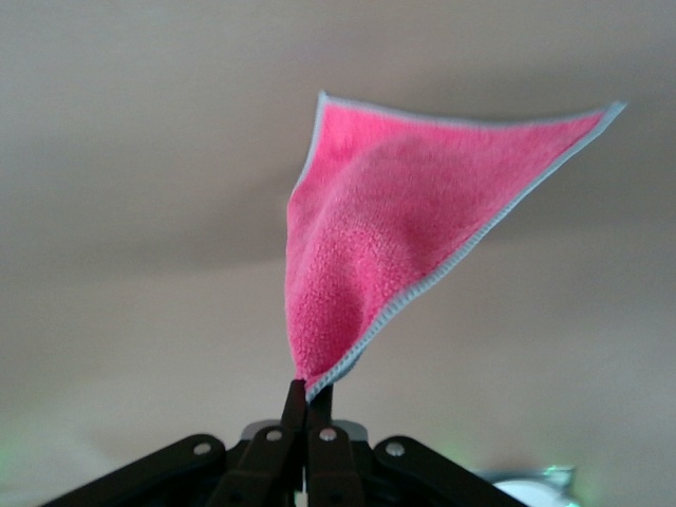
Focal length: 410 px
| the surface at (180, 476) distance from lens | 9.9 cm |
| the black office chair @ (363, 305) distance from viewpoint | not in the image |
| the surface at (554, 307) distance to camera | 44.8 cm |
| towel position in the image | (380, 233) |
